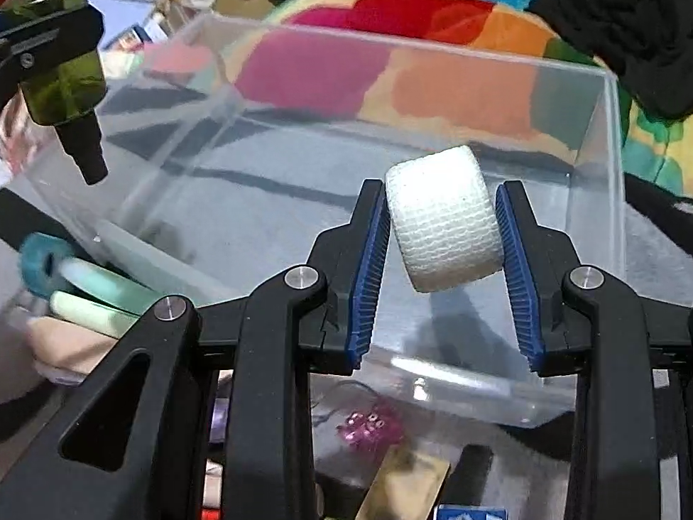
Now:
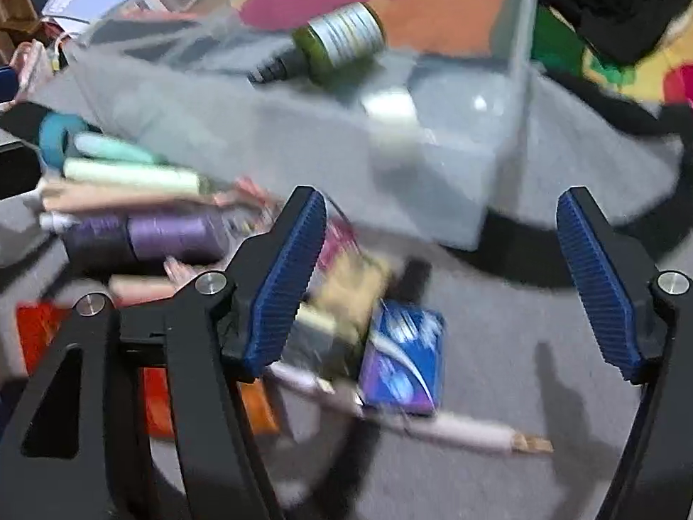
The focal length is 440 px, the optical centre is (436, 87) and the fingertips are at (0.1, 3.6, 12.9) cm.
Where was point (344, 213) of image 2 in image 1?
[386, 390]
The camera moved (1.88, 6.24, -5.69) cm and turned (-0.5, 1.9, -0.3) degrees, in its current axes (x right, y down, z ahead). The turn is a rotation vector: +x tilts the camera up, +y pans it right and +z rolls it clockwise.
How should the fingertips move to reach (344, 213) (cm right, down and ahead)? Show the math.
Same point in image 1: (386, 390)
Lens distortion: too large to triangulate
Depth ≈ 20.2 cm
Right of the camera ≈ -4.4 cm
Down from the camera ≈ 6.0 cm
Offset = (right, down, depth) − fingertips = (-4.4, 6.0, 20.2) − (0.1, 3.6, 12.9) = (-4.5, 2.4, 7.3) cm
Between the fingers? no
